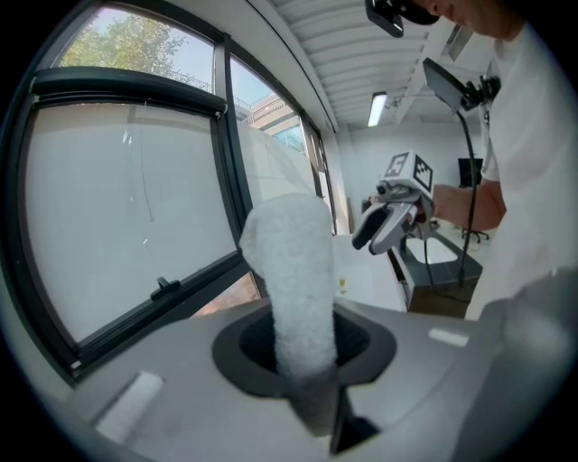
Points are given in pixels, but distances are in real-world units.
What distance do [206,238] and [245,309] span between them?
0.550 m

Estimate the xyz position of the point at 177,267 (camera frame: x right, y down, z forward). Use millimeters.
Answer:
(-422, 139, 398)

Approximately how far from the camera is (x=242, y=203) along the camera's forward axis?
1.991ft

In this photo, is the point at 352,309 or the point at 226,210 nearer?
the point at 352,309

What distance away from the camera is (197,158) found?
1.474 feet

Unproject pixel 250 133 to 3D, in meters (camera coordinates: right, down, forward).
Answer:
(-0.262, -0.587, 0.708)

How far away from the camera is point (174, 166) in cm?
37.5

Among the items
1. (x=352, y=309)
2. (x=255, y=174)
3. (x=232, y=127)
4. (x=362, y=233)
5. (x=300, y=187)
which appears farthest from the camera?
(x=300, y=187)

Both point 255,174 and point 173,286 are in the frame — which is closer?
point 173,286

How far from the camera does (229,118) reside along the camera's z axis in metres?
0.480

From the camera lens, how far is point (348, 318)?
0.217 feet

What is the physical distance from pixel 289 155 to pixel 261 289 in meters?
1.079

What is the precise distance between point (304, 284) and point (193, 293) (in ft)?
1.656

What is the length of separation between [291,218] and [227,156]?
2.021 feet

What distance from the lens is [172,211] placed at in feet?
1.262

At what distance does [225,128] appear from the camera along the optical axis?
491mm

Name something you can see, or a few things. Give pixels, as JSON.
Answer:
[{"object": "cloth", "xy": [293, 280]}]

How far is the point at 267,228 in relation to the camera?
0.088 metres
